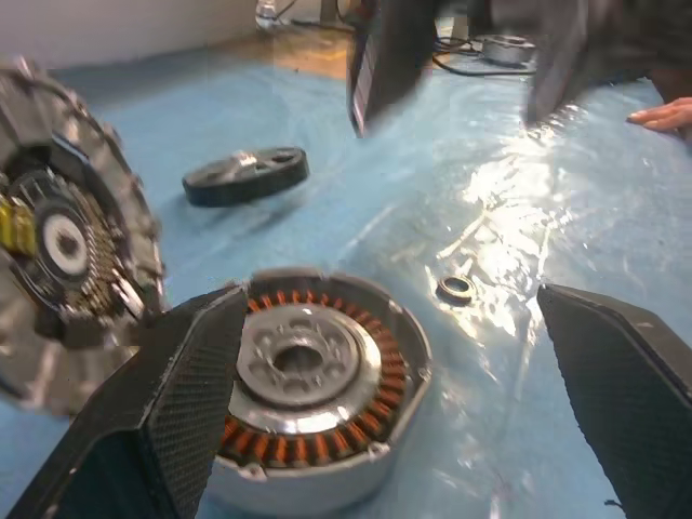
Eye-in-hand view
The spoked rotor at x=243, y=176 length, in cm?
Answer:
7.8
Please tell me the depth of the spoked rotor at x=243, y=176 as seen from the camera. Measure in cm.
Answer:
25.5
